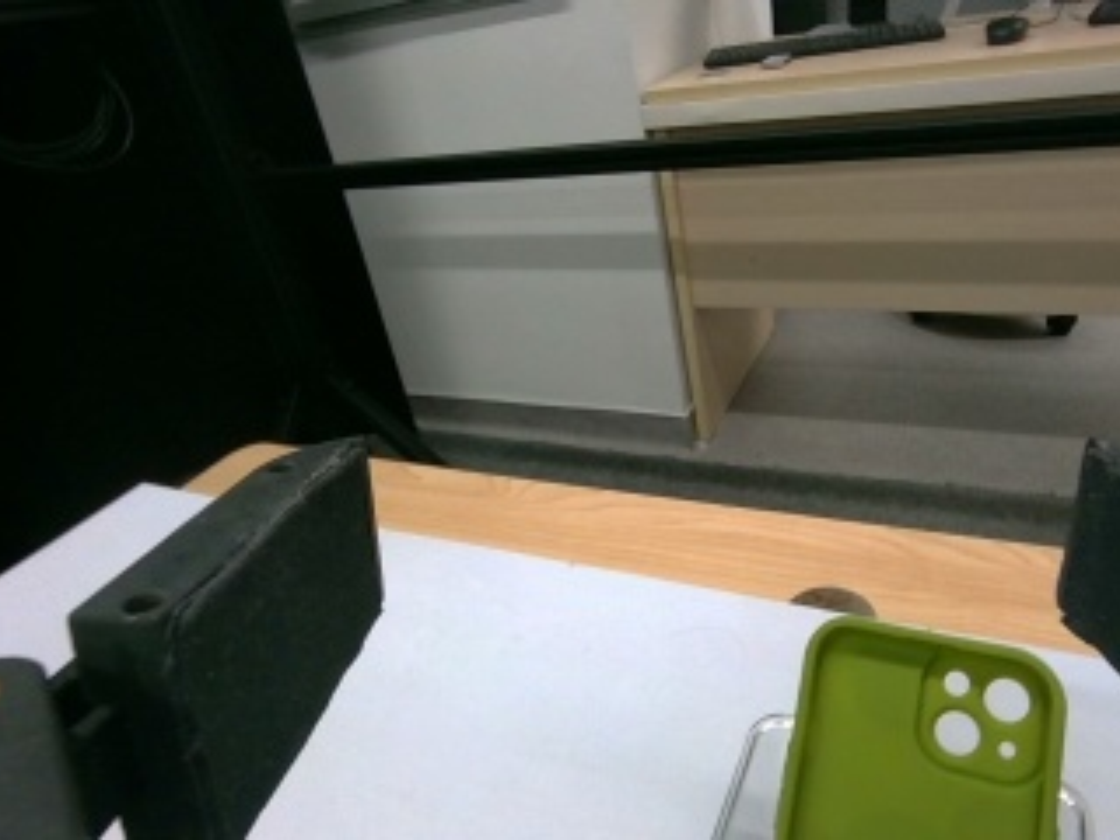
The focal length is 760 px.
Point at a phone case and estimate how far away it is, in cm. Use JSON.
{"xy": [925, 743], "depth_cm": 23.2}
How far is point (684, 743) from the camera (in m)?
0.335
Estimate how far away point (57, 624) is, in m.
0.470
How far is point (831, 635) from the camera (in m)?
0.246
